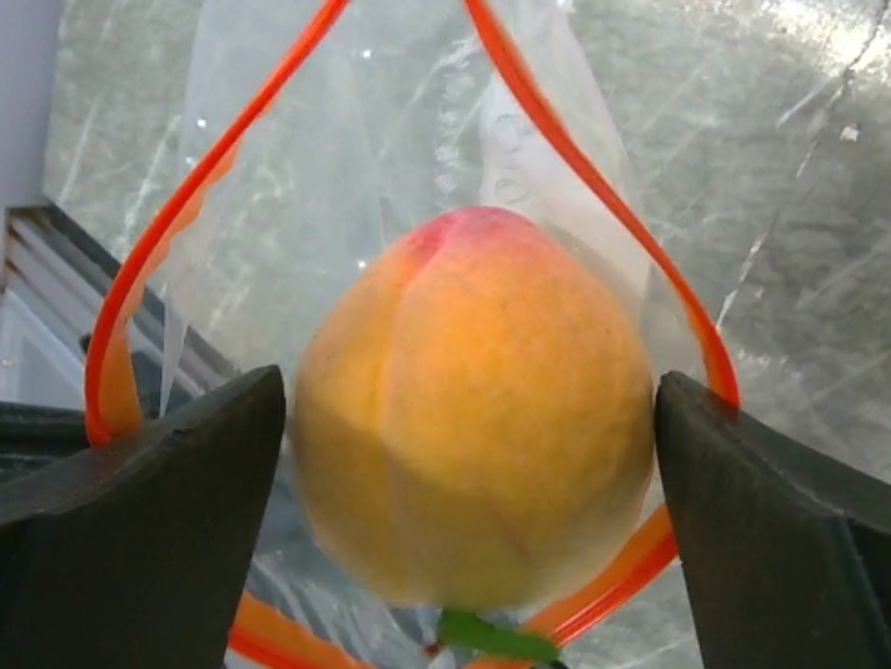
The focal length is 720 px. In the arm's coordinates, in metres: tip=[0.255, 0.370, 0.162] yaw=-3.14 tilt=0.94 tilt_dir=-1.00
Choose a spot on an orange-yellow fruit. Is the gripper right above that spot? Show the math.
Orange-yellow fruit: pixel (476, 469)
Spot straight below the gripper: (463, 387)
Gap right in the picture ≈ 0.018 m
Gap up in the picture ≈ -0.007 m
Picture right, in the arm's axes = (cos(yaw), sin(yaw)) = (cos(-3.14), sin(-3.14)) = (-1.000, -0.002)
Picture up, in the arm's axes = (-sin(yaw), cos(yaw)) = (0.002, -1.000)
Move = gap right · picture right + gap up · picture up = 0.018 · (-1.000, -0.002) + (-0.007) · (0.002, -1.000) = (-0.018, 0.007) m
Goal = tip + move = (0.255, 0.370) + (-0.018, 0.007) = (0.237, 0.377) m
Distance to move = √((-0.018)² + 0.007²) = 0.019 m
Lined up (within 0.02 m)? 0.019 < 0.02, so yes
